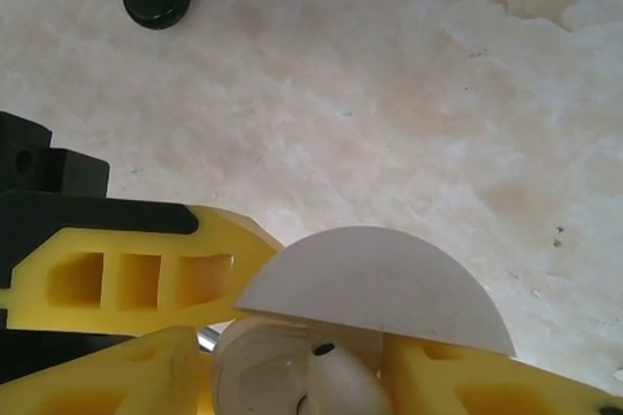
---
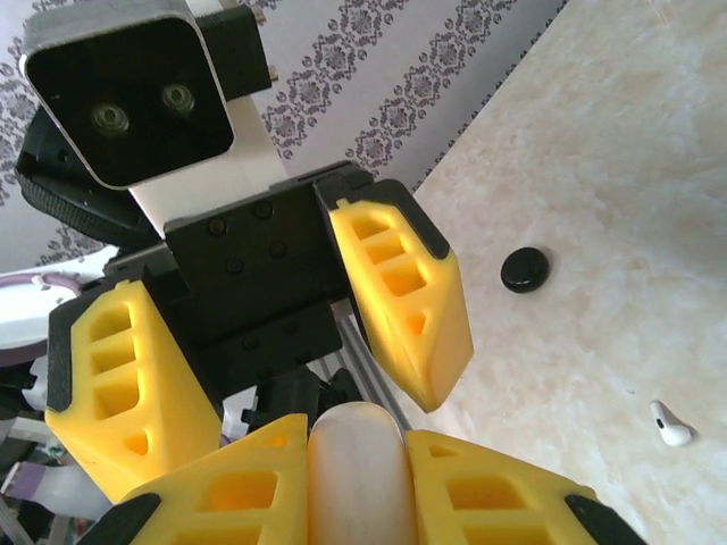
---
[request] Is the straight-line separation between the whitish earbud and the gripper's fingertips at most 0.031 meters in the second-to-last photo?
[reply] Yes.
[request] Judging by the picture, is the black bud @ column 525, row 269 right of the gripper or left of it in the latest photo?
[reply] right
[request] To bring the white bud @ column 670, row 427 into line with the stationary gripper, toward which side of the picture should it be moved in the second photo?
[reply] left
